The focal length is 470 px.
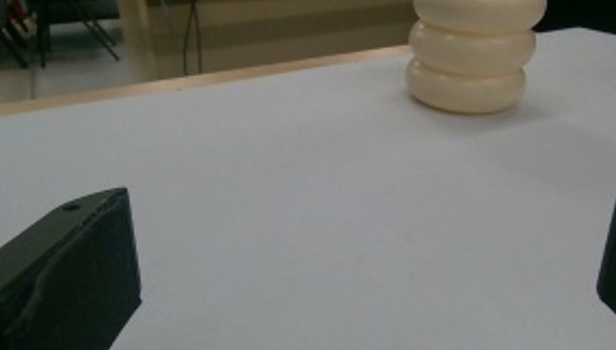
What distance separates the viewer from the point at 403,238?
24.2 centimetres

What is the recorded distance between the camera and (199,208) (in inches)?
10.50

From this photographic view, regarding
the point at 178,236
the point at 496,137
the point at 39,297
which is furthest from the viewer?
the point at 496,137

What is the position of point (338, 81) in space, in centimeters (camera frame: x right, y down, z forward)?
(3.0, -9.3, 47.0)

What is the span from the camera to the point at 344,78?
18.70 inches

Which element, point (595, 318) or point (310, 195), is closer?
point (595, 318)

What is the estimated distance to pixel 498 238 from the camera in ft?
0.793

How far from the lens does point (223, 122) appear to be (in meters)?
0.377

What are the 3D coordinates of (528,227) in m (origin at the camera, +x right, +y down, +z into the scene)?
(0.120, 0.029, 0.251)

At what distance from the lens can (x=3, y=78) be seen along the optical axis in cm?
270.2

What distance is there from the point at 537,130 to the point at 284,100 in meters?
0.210

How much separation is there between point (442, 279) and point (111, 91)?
0.414 m

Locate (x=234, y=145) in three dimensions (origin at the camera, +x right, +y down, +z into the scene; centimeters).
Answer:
(-5.3, -2.1, 34.0)

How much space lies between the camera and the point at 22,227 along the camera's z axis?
0.248 m

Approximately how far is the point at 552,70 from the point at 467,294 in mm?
393

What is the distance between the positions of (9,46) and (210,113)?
126.46 inches

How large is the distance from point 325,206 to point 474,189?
94 millimetres

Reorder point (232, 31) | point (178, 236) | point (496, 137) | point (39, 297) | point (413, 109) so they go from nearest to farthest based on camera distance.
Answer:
point (39, 297) < point (178, 236) < point (496, 137) < point (413, 109) < point (232, 31)

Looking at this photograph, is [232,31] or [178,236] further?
[232,31]

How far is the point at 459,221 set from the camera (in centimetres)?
25.6

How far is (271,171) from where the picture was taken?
0.305 metres

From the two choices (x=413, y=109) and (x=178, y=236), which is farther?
(x=413, y=109)

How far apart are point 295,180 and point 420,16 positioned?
0.615 feet
